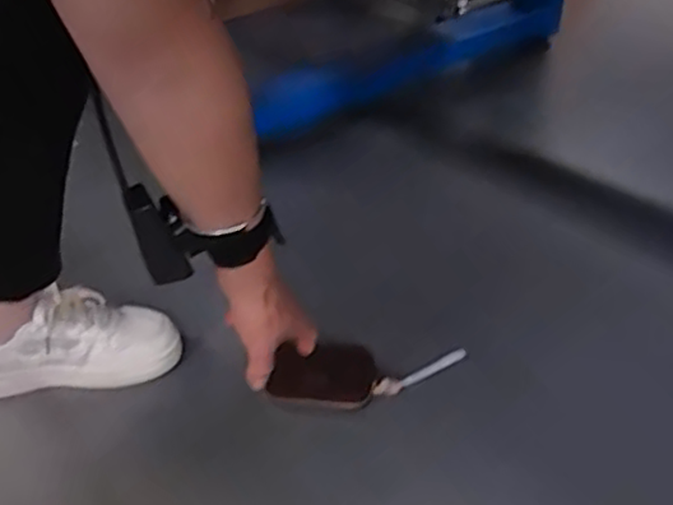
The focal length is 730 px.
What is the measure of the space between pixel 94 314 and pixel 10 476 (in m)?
0.182

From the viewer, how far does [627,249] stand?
1.014 meters

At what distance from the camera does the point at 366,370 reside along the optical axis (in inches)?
30.41

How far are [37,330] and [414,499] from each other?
1.352 feet

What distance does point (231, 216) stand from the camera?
46.9cm

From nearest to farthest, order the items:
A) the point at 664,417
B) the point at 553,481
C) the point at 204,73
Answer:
the point at 204,73
the point at 553,481
the point at 664,417

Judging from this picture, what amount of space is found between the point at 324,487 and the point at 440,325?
319 mm

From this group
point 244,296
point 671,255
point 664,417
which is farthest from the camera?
point 671,255

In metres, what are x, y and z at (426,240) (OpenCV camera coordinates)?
(0.129, -0.017, 1.054)

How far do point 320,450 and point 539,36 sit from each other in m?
1.140

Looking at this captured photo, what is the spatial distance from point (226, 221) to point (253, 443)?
1.131 feet

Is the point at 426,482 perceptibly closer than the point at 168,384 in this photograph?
Yes

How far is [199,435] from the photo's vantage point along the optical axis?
742 mm

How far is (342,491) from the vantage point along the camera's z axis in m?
0.711

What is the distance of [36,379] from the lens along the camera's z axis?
79.8 cm

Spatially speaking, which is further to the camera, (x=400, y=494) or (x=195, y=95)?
(x=400, y=494)

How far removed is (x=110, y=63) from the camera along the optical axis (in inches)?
14.19

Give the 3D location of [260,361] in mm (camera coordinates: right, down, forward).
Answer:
(-60, 86, 579)

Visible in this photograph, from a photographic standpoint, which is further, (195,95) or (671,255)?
(671,255)

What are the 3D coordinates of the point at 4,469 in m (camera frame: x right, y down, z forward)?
(-0.331, 0.217, 0.730)

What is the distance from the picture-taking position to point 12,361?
77.7 centimetres

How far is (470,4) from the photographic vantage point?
1.662 meters

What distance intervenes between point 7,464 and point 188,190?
0.456m
